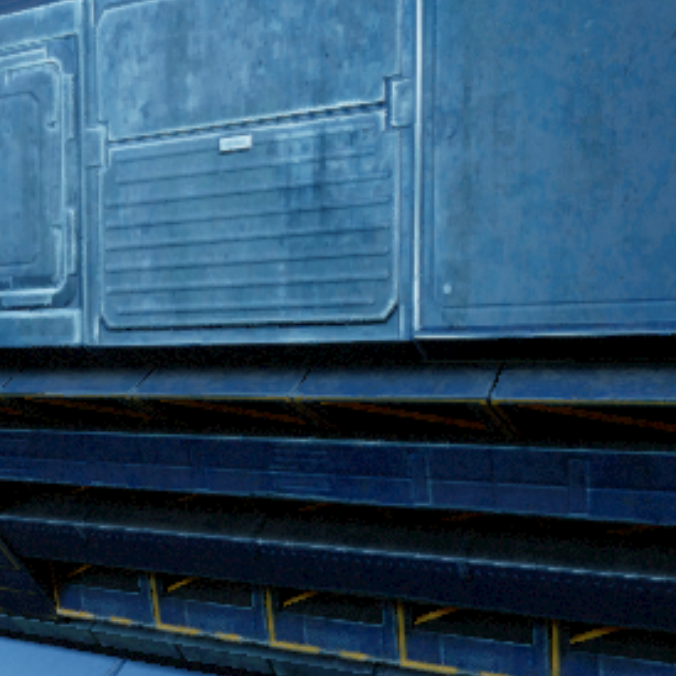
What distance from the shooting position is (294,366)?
6.72 ft

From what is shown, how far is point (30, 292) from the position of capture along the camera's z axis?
2392mm

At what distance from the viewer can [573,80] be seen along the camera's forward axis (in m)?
1.67

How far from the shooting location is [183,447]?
2330mm

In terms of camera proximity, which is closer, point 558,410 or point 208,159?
point 558,410

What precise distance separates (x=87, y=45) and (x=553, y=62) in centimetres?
129

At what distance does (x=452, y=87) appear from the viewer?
1806 mm

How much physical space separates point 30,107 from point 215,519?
1292 mm

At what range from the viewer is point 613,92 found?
5.35ft

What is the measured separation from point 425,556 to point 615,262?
0.97 metres

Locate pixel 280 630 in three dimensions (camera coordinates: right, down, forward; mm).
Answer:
(-192, 1015, 2644)

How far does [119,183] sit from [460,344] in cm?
105

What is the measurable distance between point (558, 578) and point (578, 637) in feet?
1.20

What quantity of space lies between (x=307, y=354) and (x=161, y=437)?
62 cm

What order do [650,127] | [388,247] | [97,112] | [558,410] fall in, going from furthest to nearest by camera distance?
[97,112]
[388,247]
[558,410]
[650,127]

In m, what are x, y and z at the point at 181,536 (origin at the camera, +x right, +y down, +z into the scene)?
(-0.49, 0.64, 2.51)

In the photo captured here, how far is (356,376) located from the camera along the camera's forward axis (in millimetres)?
1922

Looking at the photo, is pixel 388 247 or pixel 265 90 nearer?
pixel 388 247

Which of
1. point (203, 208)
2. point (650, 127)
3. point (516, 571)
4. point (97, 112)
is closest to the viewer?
point (650, 127)

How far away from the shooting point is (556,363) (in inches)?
67.8

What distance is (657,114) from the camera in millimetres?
1584

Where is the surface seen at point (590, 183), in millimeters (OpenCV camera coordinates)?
(529, -309, 1638)

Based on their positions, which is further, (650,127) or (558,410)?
(558,410)
